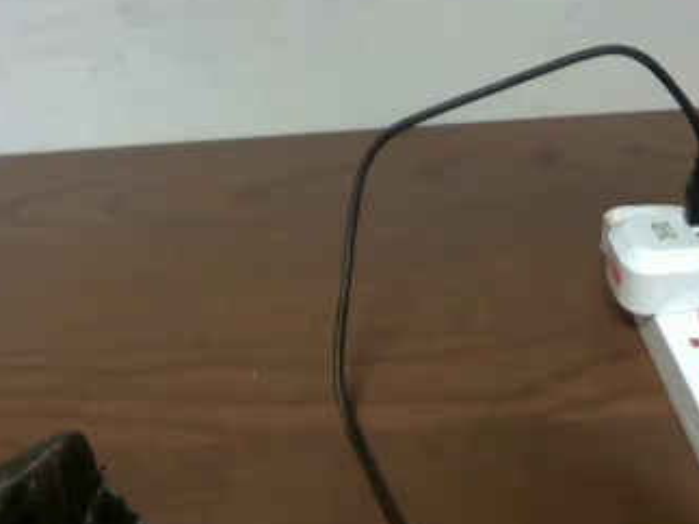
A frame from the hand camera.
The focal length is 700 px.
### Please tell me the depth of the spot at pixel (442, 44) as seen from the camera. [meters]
0.574m

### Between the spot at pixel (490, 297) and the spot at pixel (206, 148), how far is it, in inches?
12.8in

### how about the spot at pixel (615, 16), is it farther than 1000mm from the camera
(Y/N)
N

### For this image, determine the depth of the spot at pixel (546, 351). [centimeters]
34.5cm

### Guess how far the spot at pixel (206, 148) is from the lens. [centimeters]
61.6cm

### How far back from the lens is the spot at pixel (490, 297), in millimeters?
389mm

